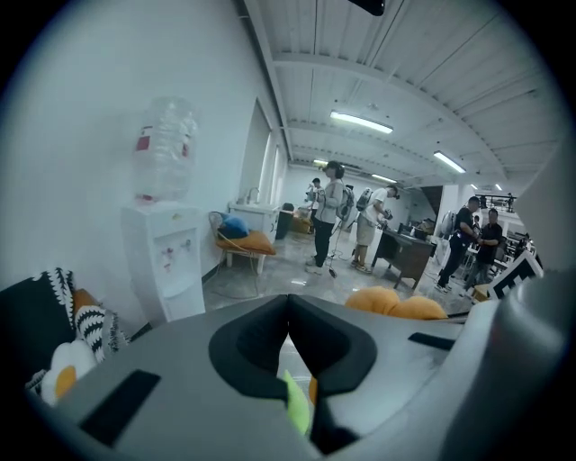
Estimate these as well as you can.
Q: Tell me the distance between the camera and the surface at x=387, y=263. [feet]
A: Its depth is about 8.8ft.
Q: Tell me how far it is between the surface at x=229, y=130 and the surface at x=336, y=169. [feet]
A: I get 4.5ft.
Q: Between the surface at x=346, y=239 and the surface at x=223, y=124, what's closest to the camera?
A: Pretty sure it's the surface at x=223, y=124.
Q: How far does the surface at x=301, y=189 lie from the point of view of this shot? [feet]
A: Its depth is about 16.5ft.
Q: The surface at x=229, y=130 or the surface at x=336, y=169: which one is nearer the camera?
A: Should be the surface at x=229, y=130.
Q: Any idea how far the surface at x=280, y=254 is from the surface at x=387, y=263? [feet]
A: I'd say 8.1ft.
